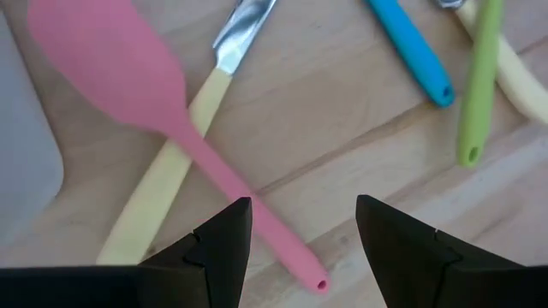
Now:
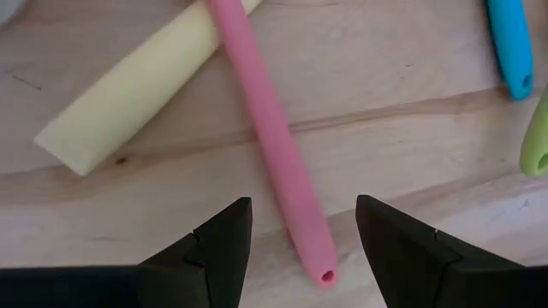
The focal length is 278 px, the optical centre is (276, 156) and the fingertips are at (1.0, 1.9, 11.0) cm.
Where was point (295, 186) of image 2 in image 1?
[276, 233]
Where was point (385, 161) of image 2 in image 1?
[346, 188]
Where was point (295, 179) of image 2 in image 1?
[274, 229]
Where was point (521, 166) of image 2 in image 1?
[458, 160]
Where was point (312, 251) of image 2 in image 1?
[303, 269]
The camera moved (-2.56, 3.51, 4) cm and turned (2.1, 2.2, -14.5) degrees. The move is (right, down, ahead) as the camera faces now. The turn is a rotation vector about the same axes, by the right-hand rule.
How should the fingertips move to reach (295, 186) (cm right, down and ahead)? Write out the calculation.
In image 1: (276, 233)
Lens distortion: small
Without the rotation = (276, 233) rotated by (-2.1, -2.2, 14.5) degrees = (245, 240)
Disparity in y = 240 - 186 = 54 px
Pixels from centre = 240 - 156 = 84 px
Depth = (focal length × move down - pixels from centre × move ahead) / disparity = (278 × 3.51 - 84 × 4) / 54 = (975.78 - 336) / 54 = 639.78 / 54 = 11.8 cm
Right of the camera = (x - centre x) × depth / focal length = (295 - 276) × 11.8 / 278 = 0.8 cm
Down from the camera = (y - centre y) × depth / focal length = (186 - 156) × 11.8 / 278 = 1.3 cm
From the fingertips = (right, down, depth) - fingertips = (0.8, 1.3, 11.8) - (1.0, 1.9, 11.0) = (-0.2, -0.6, 0.8) cm
Is that point where the fingertips would close? maybe
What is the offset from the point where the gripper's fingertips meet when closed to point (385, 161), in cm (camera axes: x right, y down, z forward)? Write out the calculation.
In image 1: (346, 188)
Lens distortion: small
Without the rotation = (346, 188) rotated by (-2.1, -2.2, 14.5) degrees = (324, 213)
Disparity in x = 324 - 385 = -61 px
Pixels from centre = 324 - 276 = 48 px
Depth = (focal length × move right - pixels from centre × move ahead) / disparity = (278 × (-2.56) - 48 × 4) / (-61) = (-711.68 - 192) / (-61) = -903.68 / (-61) = 14.8 cm
Right of the camera = (x - centre x) × depth / focal length = (385 - 276) × 14.8 / 278 = 5.8 cm
Down from the camera = (y - centre y) × depth / focal length = (161 - 156) × 14.8 / 278 = 0.3 cm
From the fingertips = (right, down, depth) - fingertips = (5.8, 0.3, 14.8) - (1.0, 1.9, 11.0) = (4.8, -1.6, 3.8) cm
Is that point where the fingertips would close? no
